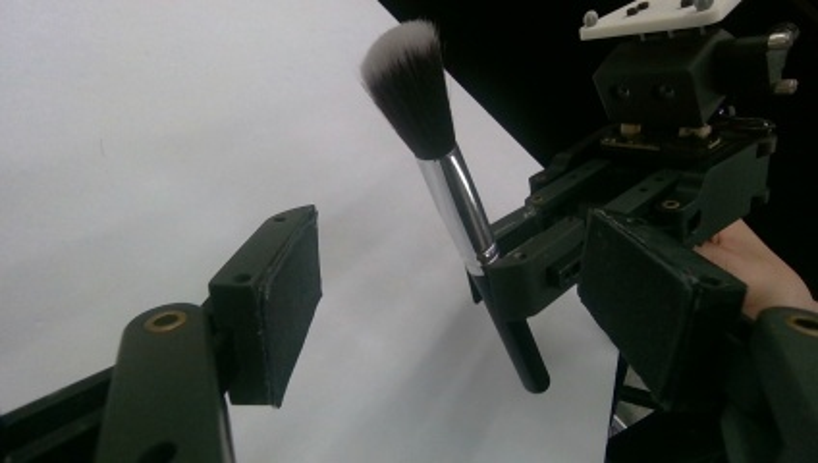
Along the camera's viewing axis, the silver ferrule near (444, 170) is 12 centimeters out.
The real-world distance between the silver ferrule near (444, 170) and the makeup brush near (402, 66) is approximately 3 centimeters.
